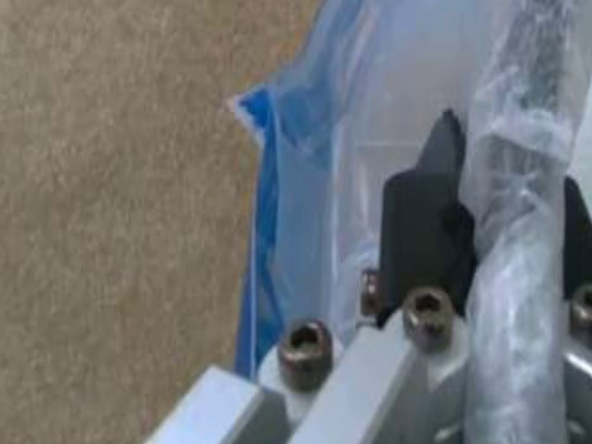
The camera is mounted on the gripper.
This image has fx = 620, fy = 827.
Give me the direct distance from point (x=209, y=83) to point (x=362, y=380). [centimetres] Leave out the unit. 37.2
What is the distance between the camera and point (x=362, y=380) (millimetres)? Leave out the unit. 85
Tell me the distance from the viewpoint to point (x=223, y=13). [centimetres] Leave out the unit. 45.7
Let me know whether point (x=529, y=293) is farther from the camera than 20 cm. no
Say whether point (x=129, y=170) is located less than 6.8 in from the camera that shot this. no
